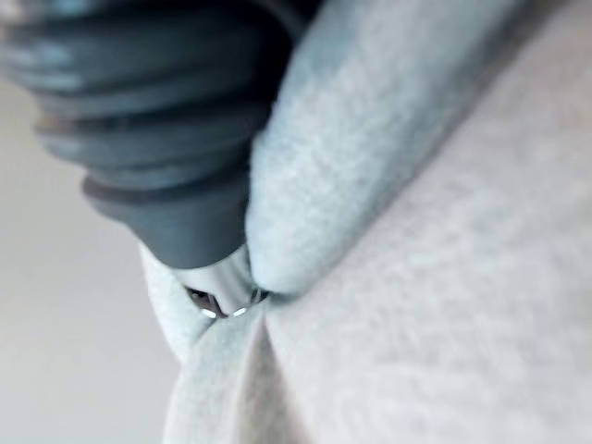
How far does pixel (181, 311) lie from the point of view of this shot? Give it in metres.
0.096
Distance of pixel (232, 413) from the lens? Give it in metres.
0.069
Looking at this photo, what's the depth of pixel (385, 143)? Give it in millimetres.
46
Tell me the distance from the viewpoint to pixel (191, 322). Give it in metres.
0.099
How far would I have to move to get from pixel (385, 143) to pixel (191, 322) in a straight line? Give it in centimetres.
8.7
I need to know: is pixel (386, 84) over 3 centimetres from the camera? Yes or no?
yes
